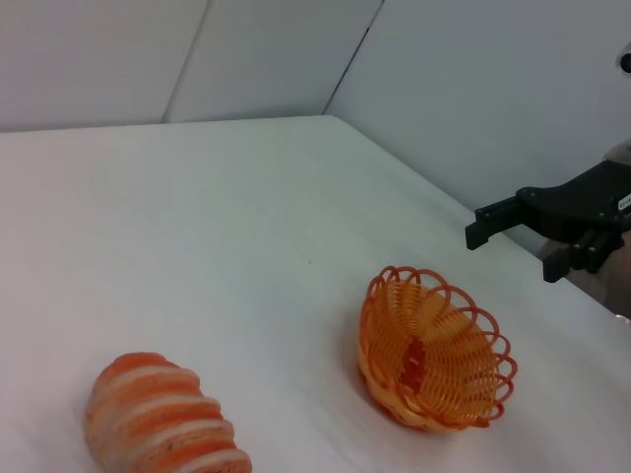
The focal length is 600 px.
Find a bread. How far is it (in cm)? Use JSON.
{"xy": [163, 418], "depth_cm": 27.7}
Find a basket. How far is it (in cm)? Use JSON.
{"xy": [463, 355], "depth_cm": 49.2}
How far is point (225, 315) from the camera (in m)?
0.421
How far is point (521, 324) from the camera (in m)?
0.665
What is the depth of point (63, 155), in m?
0.483
